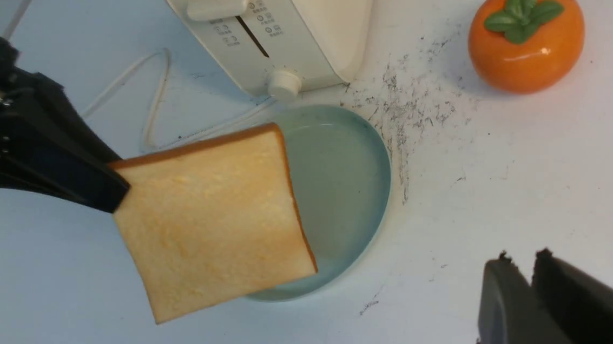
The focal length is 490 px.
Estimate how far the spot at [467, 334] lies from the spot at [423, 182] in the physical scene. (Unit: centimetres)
A string stretched from the spot at [423, 182] to the spot at [467, 334] would measure 12.2 cm.

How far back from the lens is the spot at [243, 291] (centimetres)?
The image puts the spot at [243, 291] at a depth of 33.0 cm.

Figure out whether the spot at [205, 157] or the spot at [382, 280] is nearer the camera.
Checking the spot at [382, 280] against the spot at [205, 157], the one with less depth is the spot at [205, 157].

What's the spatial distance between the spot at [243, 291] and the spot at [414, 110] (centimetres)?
The vector from the spot at [243, 291] to the spot at [414, 110] has a length of 21.6 cm.

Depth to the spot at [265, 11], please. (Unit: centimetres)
The spot at [265, 11] is at a depth of 38.6 cm.

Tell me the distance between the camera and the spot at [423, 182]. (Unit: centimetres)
The spot at [423, 182] is at a depth of 39.1 cm.

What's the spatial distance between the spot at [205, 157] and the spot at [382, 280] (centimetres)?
The spot at [382, 280] lies at a distance from the spot at [205, 157] of about 16.5 cm.

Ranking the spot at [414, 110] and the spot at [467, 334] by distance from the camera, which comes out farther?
Of the spot at [414, 110] and the spot at [467, 334], the one with the larger depth is the spot at [414, 110].

